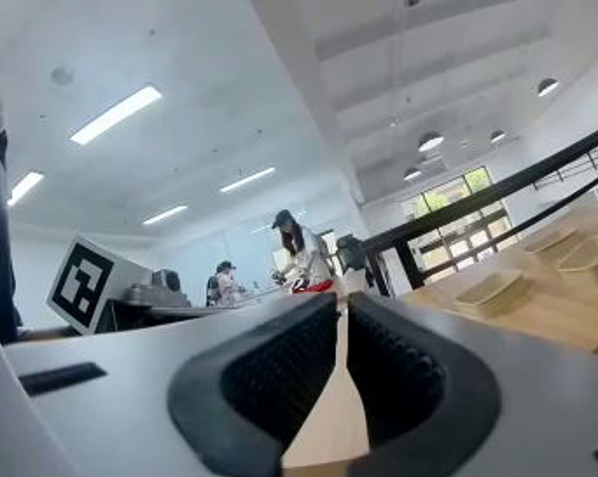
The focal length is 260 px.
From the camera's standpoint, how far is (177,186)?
18.641 ft

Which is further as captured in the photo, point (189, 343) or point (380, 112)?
point (380, 112)

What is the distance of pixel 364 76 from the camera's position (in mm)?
3815

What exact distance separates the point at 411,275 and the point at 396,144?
6.28 m

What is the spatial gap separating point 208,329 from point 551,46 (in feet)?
24.34

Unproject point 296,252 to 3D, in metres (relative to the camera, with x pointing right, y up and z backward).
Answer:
(-0.028, -0.143, -2.755)

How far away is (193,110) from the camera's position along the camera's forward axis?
143.88 inches

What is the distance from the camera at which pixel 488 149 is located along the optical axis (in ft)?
20.73

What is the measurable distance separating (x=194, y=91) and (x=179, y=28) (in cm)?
106.7

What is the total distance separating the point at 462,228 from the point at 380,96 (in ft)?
17.60

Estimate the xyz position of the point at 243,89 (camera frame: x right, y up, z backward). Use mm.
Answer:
(-894, 2159, -3532)

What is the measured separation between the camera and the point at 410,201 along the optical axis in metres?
7.02

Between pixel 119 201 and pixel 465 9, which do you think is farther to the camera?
pixel 119 201

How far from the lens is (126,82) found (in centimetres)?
271.4

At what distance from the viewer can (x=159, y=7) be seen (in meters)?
1.92

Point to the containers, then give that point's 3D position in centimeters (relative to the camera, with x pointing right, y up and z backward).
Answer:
(490, 285), at (49.5, -15.3, -60.9)

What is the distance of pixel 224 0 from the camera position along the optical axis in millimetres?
2057
